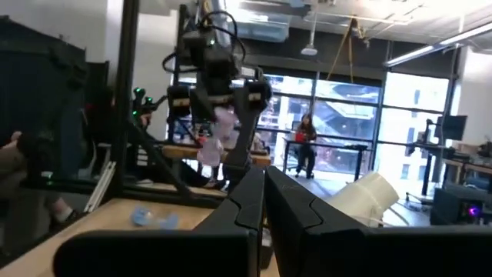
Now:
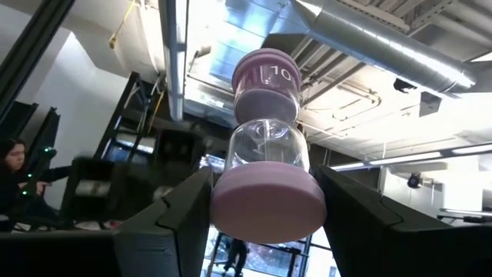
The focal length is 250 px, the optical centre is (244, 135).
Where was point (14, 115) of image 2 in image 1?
[98, 73]
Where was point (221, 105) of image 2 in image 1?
[265, 19]
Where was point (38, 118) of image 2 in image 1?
[112, 73]
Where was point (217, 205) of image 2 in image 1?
moved
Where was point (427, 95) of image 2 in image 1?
out of view
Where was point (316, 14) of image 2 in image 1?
out of view
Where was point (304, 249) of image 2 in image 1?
[370, 145]
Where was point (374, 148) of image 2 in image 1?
[449, 27]
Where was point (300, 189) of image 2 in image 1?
moved
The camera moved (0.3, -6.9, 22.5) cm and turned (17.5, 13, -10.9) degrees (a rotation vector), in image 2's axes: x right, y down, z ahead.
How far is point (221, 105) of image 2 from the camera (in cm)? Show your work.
In image 1: (265, 19)
Lens distortion: small
Corrected for the turn = (265, 19) rotated by (-17.5, -13, 10.9) degrees = (221, 103)
Shift in y = 103 − 105 = -2 px, too small to triangulate
Depth ≈ 376.1 cm
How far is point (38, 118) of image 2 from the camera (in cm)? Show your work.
In image 1: (112, 73)
Lens distortion: small
Corrected for the turn = (112, 73) rotated by (-17.5, -13, 10.9) degrees = (46, 115)
Shift in x = 46 − 38 = 8 px, too small to triangulate
Depth ≈ 326.1 cm
